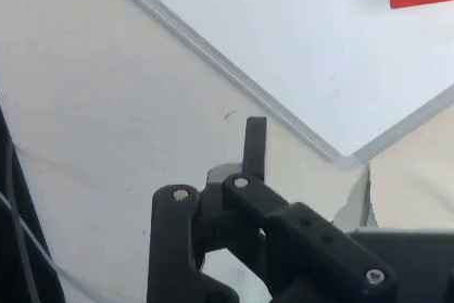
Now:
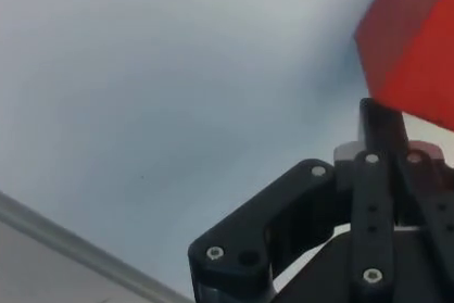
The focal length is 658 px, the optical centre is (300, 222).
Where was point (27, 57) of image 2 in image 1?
out of view
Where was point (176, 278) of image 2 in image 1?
[280, 90]
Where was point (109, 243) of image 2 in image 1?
[242, 61]
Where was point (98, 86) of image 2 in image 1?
out of view
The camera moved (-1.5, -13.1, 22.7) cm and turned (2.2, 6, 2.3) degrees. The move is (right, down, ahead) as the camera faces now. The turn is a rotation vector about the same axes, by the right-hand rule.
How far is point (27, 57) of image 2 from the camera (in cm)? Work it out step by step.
Same point in image 1: out of view, so can't triangulate
Depth by eye ≈ 28.0 cm
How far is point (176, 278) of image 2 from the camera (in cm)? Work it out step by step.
Same point in image 1: (280, 90)
Lens distortion: small
Without the rotation = (280, 90) rotated by (-2.2, -6, -2.3) degrees = (206, 117)
Disparity in y = 117 - 278 = -161 px
Pixels from centre = 117 - 222 = -105 px
Depth = (focal length * move down - pixels from centre * move ahead) / disparity = (658 * (-13.1) - (-105) * 22.7) / (-161) = (-8619.8 - (-2383.5)) / (-161) = -6236.3 / (-161) = 38.7 cm
